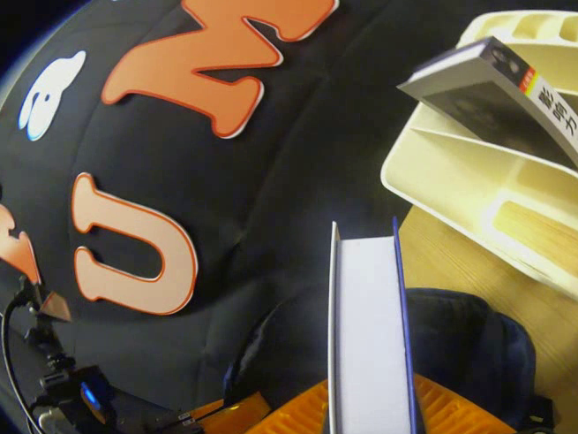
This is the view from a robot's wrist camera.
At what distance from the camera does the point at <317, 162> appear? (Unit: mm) 458 millimetres
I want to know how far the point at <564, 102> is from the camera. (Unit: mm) 124 millimetres
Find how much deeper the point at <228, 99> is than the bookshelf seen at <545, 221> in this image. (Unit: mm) 190 millimetres
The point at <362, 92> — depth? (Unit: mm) 445 millimetres
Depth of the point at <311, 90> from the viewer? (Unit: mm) 435 millimetres
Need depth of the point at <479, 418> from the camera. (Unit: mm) 62 millimetres
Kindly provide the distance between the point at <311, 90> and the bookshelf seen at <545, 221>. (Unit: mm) 411 millimetres
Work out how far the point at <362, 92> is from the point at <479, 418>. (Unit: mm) 512 millimetres
